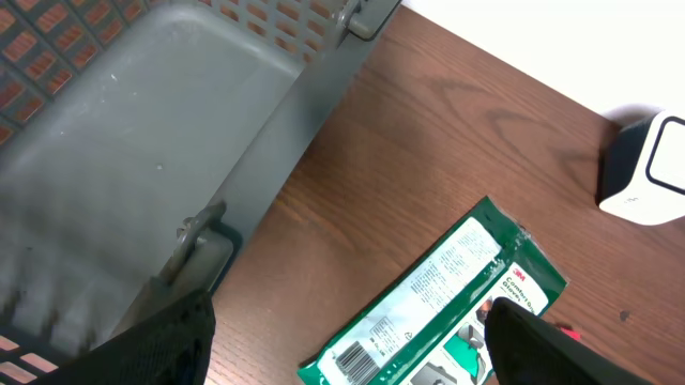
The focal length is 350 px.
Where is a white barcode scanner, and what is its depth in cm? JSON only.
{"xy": [643, 180], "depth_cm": 40.9}
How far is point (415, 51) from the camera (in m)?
0.485
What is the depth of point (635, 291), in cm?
43.6
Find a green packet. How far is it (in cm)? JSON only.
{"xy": [410, 342], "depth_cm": 35.6}
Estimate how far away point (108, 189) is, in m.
0.347
